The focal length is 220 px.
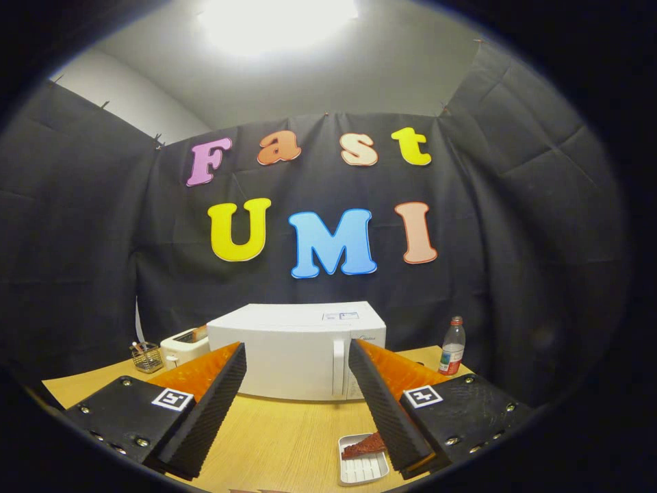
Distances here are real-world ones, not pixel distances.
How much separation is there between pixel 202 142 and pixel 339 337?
4.530ft

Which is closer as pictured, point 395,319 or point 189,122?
point 395,319

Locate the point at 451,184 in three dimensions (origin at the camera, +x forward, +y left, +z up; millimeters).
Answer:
(941, -608, 346)

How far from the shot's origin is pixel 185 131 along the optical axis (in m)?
1.867

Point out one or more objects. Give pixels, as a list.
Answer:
- light wooden desk [279,438]

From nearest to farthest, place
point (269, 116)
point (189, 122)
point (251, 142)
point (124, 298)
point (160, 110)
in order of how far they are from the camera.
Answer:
point (124, 298) → point (251, 142) → point (160, 110) → point (189, 122) → point (269, 116)

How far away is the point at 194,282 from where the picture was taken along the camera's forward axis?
87.9cm

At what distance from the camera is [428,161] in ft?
3.323

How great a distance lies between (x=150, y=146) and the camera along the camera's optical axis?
39.19 inches

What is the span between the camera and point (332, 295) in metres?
0.867

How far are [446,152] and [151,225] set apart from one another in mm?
1619

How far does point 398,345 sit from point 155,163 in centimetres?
175.7

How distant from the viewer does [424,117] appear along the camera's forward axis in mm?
1092

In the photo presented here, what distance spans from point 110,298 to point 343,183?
1.275m

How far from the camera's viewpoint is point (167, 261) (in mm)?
889

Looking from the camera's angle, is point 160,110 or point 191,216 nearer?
point 191,216

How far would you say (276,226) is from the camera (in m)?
0.935

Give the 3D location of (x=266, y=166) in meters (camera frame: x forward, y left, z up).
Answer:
(1.016, 0.294, 0.457)
